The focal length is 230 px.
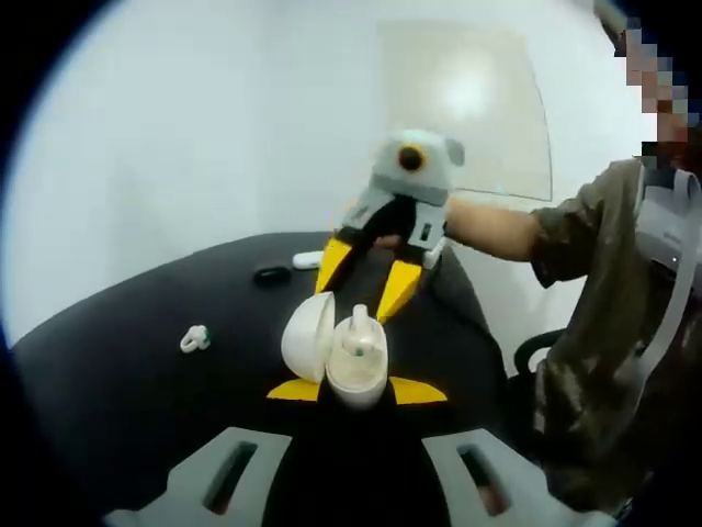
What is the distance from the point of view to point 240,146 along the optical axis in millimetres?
672

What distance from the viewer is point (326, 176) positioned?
2.388ft

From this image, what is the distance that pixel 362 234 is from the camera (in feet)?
0.62

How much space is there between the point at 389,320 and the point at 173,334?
20.5cm

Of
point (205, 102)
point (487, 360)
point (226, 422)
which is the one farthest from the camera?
point (205, 102)

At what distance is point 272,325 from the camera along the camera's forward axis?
19.0 cm

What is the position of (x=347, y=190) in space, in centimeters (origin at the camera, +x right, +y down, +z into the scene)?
(-3.6, -26.0, 72.8)

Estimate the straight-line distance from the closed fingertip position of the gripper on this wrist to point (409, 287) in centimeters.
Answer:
6.3

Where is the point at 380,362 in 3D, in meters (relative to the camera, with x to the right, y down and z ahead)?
(0.010, 0.043, 0.101)

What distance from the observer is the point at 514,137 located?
1.744 ft

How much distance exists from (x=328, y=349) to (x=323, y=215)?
71.2 centimetres

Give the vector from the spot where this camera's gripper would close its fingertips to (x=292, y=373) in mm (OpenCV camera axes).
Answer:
(-39, 14, 7)

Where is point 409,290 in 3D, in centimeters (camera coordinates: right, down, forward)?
(3.6, 1.4, 15.8)

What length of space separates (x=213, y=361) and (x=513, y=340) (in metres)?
0.91

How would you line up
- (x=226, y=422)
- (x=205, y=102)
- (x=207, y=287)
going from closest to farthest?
(x=226, y=422) → (x=207, y=287) → (x=205, y=102)

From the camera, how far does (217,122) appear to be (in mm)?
543

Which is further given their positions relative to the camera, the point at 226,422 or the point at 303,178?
the point at 303,178

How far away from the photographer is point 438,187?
0.639 ft

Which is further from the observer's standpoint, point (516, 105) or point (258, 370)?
point (516, 105)

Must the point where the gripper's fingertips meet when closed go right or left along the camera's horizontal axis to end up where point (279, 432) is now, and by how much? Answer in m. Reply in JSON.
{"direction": "left", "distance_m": 0.023}

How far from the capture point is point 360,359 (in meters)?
0.10

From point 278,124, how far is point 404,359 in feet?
2.88

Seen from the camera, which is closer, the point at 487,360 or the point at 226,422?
the point at 226,422

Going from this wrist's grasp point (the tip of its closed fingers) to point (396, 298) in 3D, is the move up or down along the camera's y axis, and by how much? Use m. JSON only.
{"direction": "up", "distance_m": 0.032}

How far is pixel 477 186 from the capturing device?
622 millimetres

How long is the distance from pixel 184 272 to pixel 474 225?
1.670 ft

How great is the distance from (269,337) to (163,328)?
0.414 feet
